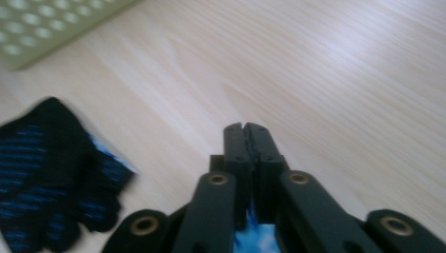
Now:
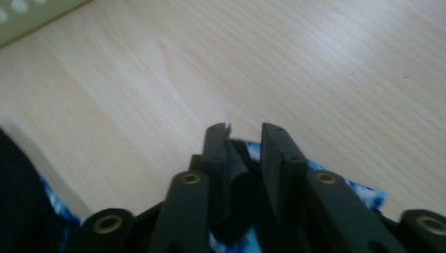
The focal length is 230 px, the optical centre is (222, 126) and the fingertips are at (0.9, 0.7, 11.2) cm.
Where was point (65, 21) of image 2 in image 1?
[100, 30]
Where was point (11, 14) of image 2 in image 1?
[67, 24]
